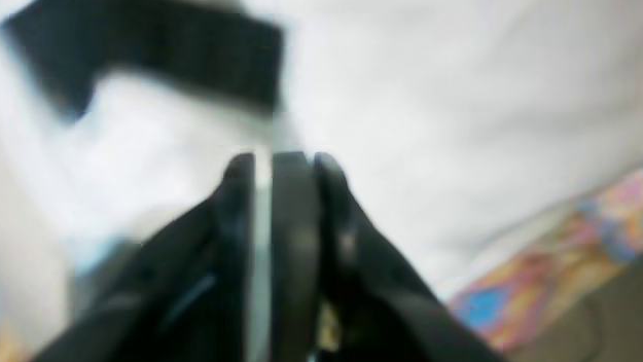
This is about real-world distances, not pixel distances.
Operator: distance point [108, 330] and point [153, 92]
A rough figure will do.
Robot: 11 centimeters
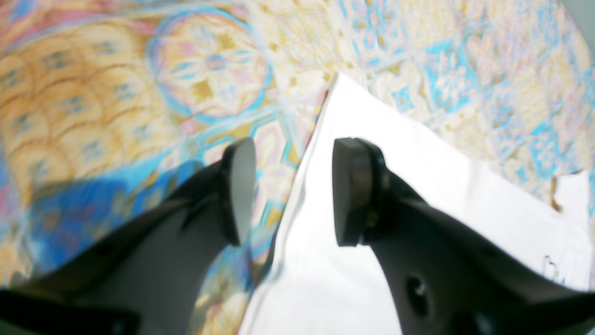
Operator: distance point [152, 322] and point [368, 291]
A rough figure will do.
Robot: 22 centimeters
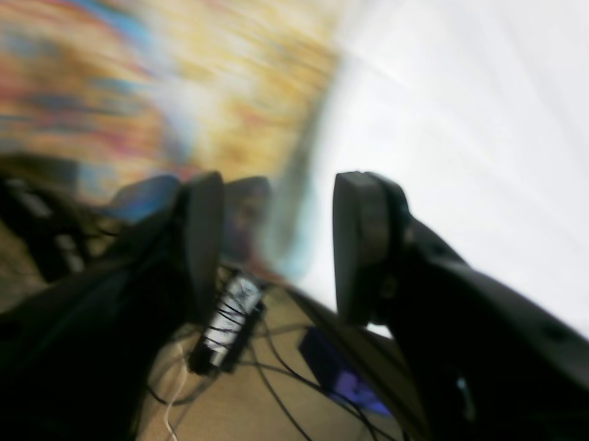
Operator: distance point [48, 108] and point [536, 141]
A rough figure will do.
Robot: 25 centimeters
